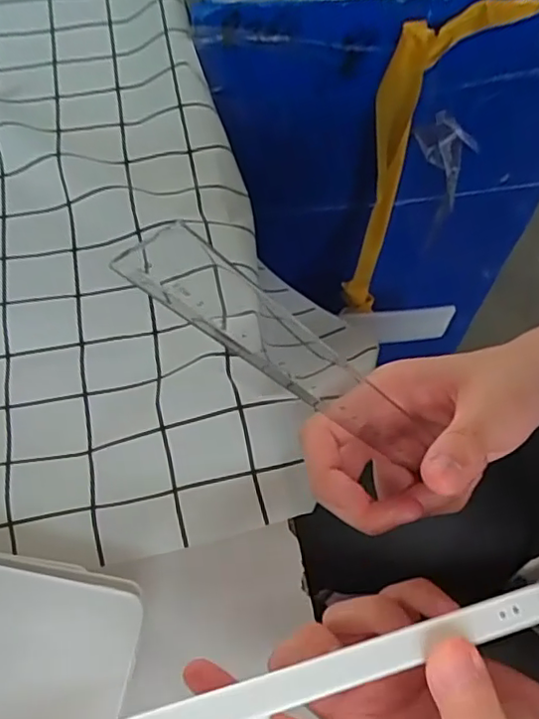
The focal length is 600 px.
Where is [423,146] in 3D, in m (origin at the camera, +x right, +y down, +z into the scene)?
(0.154, -0.202, 0.643)

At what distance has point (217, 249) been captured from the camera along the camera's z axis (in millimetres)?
440

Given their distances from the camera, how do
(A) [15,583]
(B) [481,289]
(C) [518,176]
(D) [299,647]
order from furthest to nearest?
(B) [481,289]
(C) [518,176]
(A) [15,583]
(D) [299,647]

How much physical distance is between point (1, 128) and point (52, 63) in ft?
0.309

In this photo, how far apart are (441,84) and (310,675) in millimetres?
554

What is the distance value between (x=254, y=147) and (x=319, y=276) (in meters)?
0.184

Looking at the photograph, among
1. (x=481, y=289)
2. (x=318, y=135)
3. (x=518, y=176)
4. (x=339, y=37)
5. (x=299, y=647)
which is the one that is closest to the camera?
(x=299, y=647)

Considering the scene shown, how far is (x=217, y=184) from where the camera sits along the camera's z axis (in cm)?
47.3

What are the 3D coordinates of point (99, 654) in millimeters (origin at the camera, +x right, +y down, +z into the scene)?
(-82, 143, 273)

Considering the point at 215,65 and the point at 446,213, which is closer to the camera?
the point at 215,65

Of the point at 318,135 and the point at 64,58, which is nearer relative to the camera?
the point at 64,58

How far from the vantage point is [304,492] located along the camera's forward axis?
34.4cm

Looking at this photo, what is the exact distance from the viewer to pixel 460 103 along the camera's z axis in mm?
614

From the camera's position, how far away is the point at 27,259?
1.457ft

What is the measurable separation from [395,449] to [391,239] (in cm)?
50.9

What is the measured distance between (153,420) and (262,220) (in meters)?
0.397

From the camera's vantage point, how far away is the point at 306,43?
546 millimetres

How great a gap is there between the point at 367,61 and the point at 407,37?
38mm

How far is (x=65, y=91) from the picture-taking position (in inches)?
21.18

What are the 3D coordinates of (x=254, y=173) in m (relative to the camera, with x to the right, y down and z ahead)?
(-0.013, -0.180, 0.661)

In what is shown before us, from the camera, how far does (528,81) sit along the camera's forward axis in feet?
2.015

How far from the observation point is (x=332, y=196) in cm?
69.6

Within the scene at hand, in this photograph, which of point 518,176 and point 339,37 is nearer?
point 339,37
